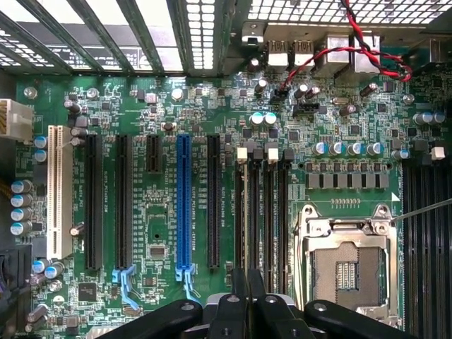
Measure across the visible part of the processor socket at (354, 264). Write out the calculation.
Physical size ≈ 7.6 cm
Edge pixels: (295, 266), (396, 264)
Apparent size = √((396 − 295)² + (266 − 264)²) = 101 px
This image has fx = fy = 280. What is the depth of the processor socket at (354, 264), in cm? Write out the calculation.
Distance = focal length × physical size / apparent size = 280 × 7.6 / 101 = 21.1 cm
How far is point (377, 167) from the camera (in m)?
0.203
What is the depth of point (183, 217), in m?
0.188
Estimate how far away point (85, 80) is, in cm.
19.2
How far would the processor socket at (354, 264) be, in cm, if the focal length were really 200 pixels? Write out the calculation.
Distance = focal length × physical size / apparent size = 200 × 7.6 / 101 = 15.0 cm
